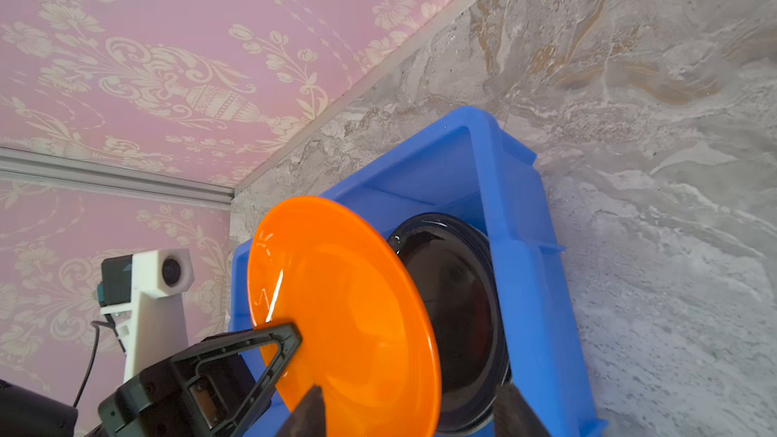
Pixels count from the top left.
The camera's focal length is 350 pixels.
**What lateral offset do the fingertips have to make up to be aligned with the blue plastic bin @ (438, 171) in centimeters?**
Right by 2.2 cm.

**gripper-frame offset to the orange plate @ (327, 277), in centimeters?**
Left by 4.9 cm, down by 4.3 cm and forward by 11.0 cm.

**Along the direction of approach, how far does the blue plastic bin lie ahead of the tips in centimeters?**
~17.3 cm.

